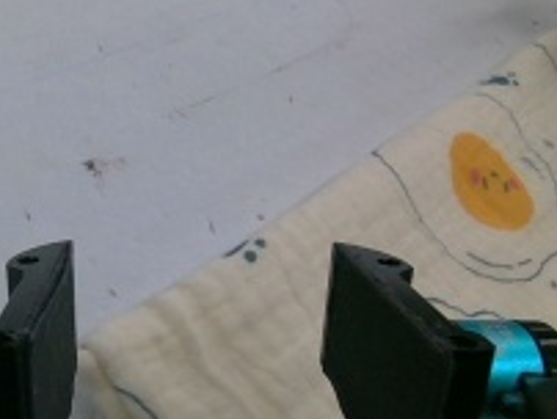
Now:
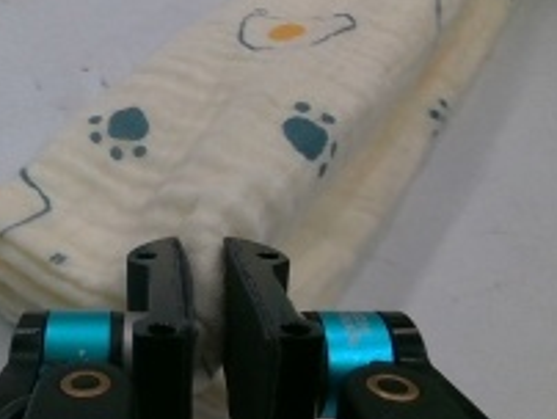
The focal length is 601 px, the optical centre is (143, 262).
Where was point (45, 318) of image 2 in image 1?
on the gripper
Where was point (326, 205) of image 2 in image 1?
out of view
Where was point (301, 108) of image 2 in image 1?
hidden
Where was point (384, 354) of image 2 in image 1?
on the gripper
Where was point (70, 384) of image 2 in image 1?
on the gripper
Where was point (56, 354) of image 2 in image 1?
on the gripper
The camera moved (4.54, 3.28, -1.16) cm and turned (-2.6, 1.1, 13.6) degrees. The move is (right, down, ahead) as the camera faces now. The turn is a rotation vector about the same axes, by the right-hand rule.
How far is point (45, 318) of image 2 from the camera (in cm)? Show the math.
In image 1: it moves with the camera, so can't triangulate
Estimated depth ≈ 8.6 cm
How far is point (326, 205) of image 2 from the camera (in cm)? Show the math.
In image 1: out of view, so can't triangulate
Estimated depth ≈ 16.0 cm
